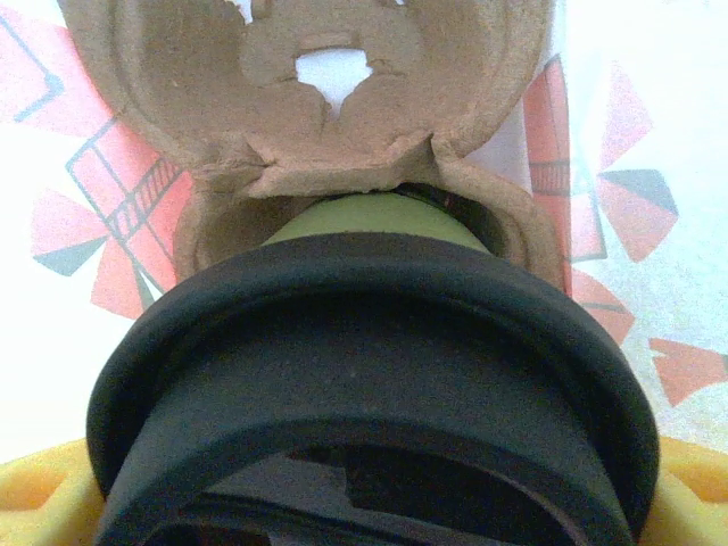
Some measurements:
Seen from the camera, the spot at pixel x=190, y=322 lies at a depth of 63 mm.
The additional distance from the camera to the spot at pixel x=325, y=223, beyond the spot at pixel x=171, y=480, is 47 mm.
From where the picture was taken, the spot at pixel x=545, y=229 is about 115 mm away.
